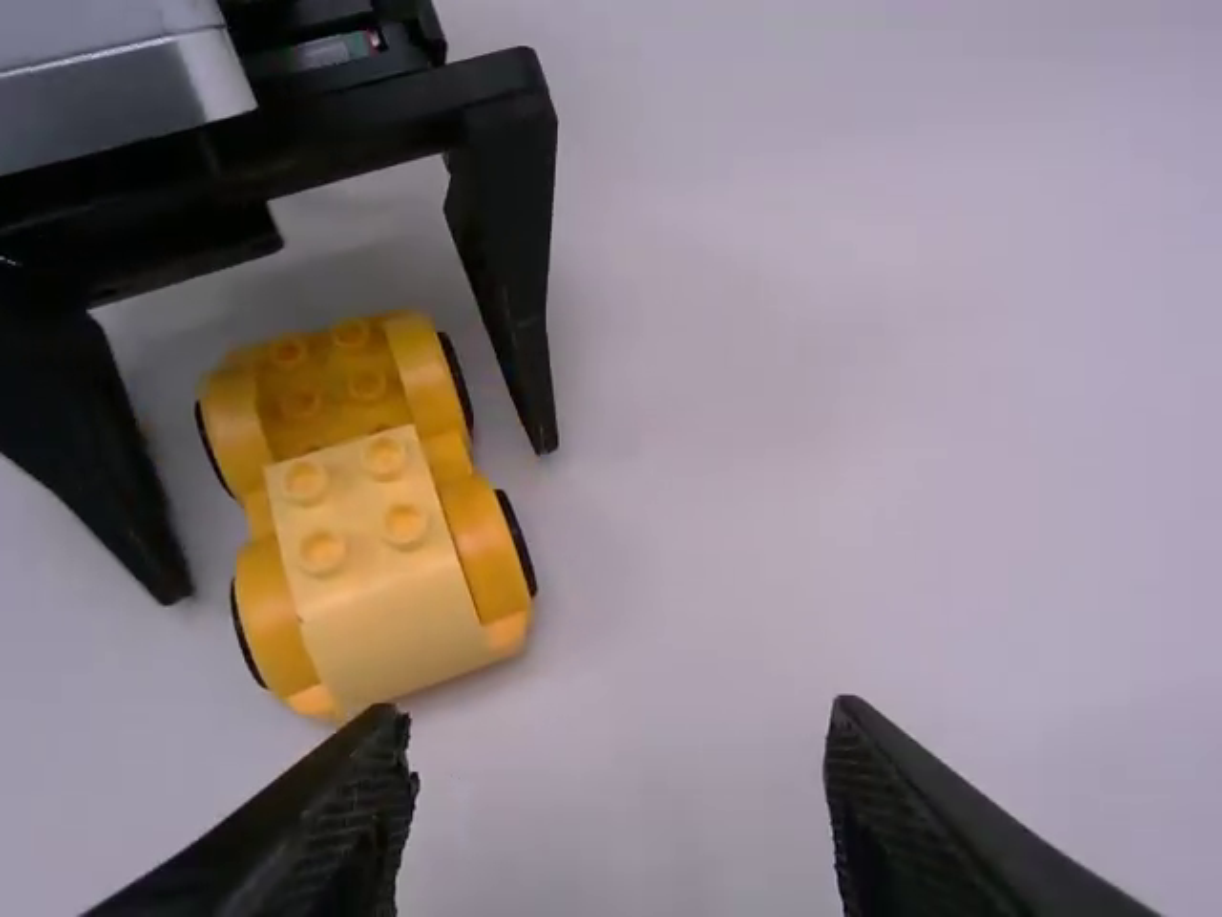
Question: To grasp the paler yellow block, what opening width is needed?
Answer: about 5.1 cm

Question: The paler yellow block — depth?
Answer: about 14.7 cm

Question: Length of the paler yellow block (longest side)?
Answer: about 8.8 cm

